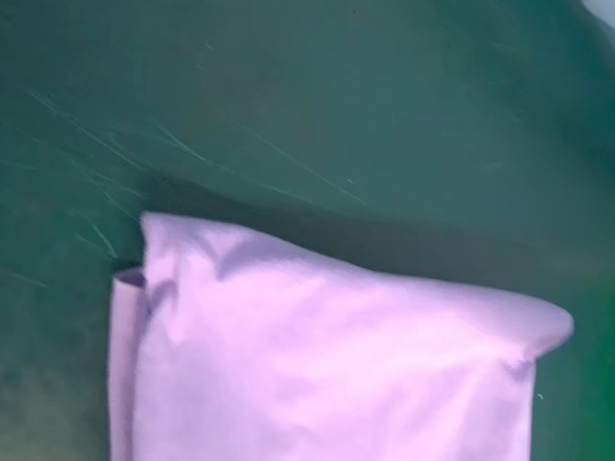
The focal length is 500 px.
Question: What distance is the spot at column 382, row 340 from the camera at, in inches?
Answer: Approx. 9 in.

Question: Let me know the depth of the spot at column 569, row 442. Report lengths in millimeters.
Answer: Approx. 362 mm.

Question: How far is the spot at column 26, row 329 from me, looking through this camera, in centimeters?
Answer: Approx. 18 cm.

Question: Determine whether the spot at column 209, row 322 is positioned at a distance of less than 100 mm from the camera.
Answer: No.

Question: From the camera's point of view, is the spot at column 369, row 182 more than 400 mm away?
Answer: No.

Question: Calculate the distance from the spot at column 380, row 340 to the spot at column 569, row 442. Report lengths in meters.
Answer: Approx. 0.24 m.

